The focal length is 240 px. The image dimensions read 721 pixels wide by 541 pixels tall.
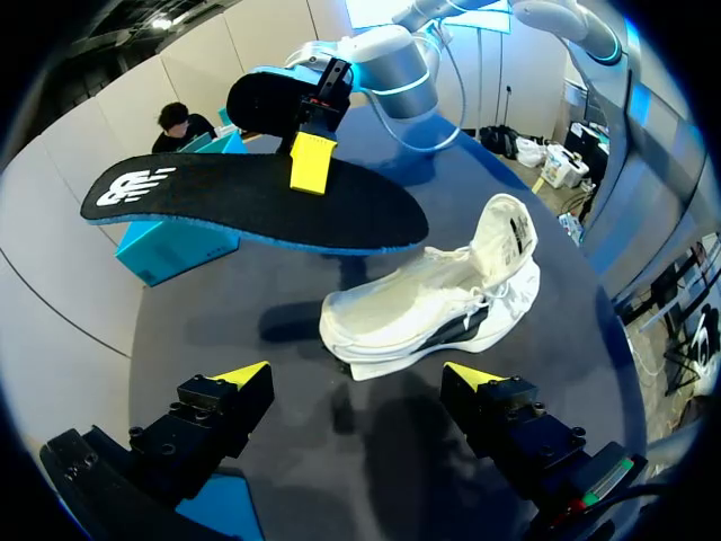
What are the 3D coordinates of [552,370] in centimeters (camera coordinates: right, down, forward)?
(26.2, 12.7, 22.3)

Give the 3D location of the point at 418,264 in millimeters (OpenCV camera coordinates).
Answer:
(57, -11, 223)

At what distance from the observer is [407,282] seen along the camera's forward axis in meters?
0.241

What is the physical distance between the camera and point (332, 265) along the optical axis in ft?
1.228

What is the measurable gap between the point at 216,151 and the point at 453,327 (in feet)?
2.463

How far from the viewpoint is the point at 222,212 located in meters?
0.098

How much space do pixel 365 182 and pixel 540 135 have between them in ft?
9.891

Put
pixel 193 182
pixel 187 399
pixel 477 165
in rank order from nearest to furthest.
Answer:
1. pixel 187 399
2. pixel 193 182
3. pixel 477 165

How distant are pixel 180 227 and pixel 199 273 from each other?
0.115 m

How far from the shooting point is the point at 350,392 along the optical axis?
0.266 meters

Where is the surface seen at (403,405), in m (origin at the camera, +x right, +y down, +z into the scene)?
(0.053, 0.151, 0.247)

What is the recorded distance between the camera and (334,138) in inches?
5.42

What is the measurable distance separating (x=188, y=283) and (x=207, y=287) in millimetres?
71

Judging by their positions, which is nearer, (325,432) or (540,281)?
(325,432)

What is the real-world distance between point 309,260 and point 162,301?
36.8 cm

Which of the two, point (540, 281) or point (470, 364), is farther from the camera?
point (540, 281)

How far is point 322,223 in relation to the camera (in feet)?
0.403

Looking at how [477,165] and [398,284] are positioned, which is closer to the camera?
[398,284]

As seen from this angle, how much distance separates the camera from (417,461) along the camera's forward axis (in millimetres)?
206

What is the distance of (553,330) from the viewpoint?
251 millimetres

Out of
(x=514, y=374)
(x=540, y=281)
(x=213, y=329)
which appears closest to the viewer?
(x=514, y=374)

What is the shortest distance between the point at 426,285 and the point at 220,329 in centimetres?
32.6

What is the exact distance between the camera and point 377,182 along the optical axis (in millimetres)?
172
